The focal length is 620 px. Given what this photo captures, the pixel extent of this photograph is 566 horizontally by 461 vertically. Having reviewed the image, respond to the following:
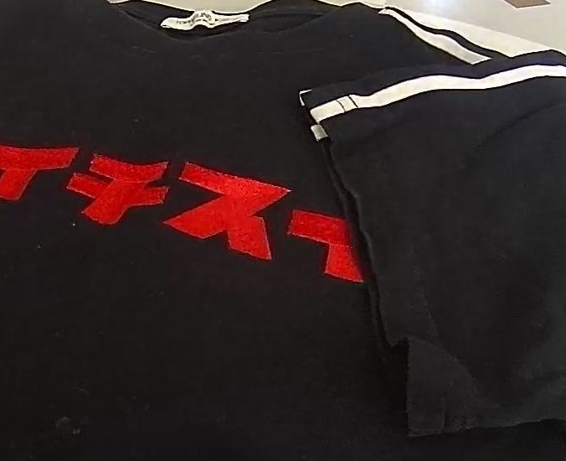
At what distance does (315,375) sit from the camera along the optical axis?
195 mm

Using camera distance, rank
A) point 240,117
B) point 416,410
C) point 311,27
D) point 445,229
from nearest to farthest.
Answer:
point 416,410 < point 445,229 < point 240,117 < point 311,27

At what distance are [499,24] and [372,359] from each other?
0.928ft

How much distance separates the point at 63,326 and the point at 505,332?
0.486 ft

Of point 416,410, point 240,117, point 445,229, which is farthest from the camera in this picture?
point 240,117

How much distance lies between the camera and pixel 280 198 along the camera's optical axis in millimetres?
235

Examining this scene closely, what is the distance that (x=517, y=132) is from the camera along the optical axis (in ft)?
0.818

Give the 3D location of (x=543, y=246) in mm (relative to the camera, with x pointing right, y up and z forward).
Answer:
(96, -3, 217)

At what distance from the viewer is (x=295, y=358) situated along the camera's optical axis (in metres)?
0.198

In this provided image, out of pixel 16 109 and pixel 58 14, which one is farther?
pixel 58 14

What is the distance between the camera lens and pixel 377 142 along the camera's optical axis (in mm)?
247

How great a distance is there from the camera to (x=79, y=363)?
0.627ft

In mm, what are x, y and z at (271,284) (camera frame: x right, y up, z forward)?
(-4, -18, 213)

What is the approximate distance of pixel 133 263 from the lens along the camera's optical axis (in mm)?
214

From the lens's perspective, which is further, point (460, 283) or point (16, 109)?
point (16, 109)

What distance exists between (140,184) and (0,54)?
119mm

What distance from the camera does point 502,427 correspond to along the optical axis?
186 mm

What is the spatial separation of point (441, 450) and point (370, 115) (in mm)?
133

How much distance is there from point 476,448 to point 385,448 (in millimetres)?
30

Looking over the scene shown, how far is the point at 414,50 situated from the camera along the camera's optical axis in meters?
0.288

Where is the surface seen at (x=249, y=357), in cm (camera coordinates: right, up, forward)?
(-1.0, -4.0, 19.7)

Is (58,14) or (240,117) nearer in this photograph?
(240,117)

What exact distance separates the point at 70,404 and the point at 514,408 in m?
0.138
